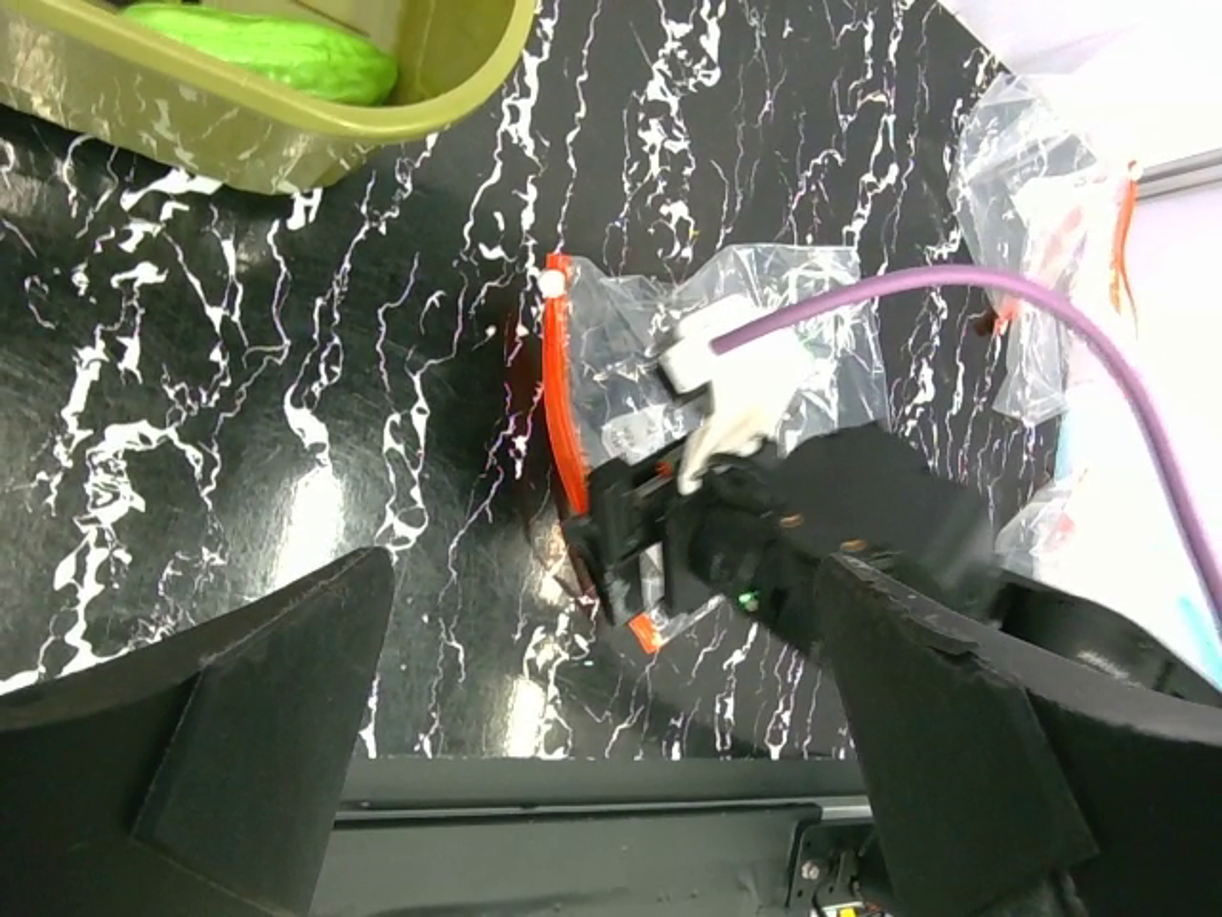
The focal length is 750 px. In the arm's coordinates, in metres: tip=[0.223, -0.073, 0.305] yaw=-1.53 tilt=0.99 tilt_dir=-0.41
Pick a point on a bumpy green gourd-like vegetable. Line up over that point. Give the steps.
Bumpy green gourd-like vegetable: at (325, 62)
Spot straight below the gripper: (296, 490)
Offset right in the picture ≈ -0.003 m
Offset up in the picture ≈ 0.200 m
Picture right, in the arm's axes = (cos(yaw), sin(yaw)) = (cos(-1.53), sin(-1.53)) = (0.041, -0.999)
Picture up, in the arm's axes = (-sin(yaw), cos(yaw)) = (0.999, 0.041)
Move = offset right × picture right + offset up × picture up = -0.003 × (0.041, -0.999) + 0.200 × (0.999, 0.041) = (0.200, 0.011) m
Target = tip + move = (0.223, -0.073) + (0.200, 0.011) = (0.423, -0.062) m
Length of the move = √(0.200² + 0.011²) = 0.200 m
Lined up to begin with (within 0.02 m)? 0.200 ≥ 0.02, so no
